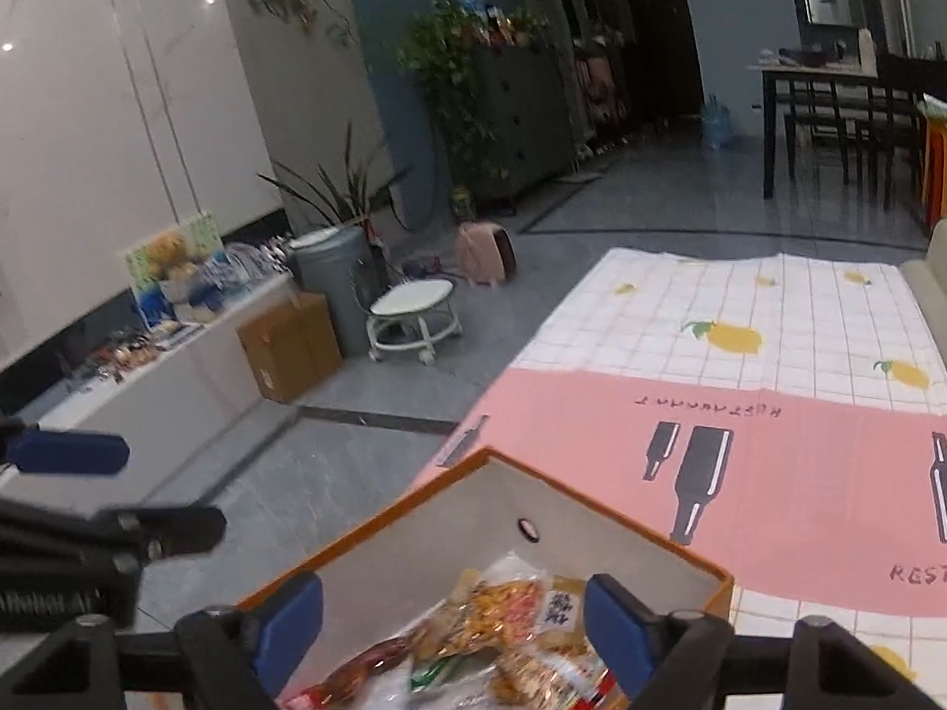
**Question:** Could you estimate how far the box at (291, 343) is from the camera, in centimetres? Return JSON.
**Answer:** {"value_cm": 171.8}

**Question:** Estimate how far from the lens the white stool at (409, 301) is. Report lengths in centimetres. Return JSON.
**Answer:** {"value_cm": 172.7}

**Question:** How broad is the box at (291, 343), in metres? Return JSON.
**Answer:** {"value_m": 0.281}

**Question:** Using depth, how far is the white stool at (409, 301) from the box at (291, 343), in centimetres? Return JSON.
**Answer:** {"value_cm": 37.6}

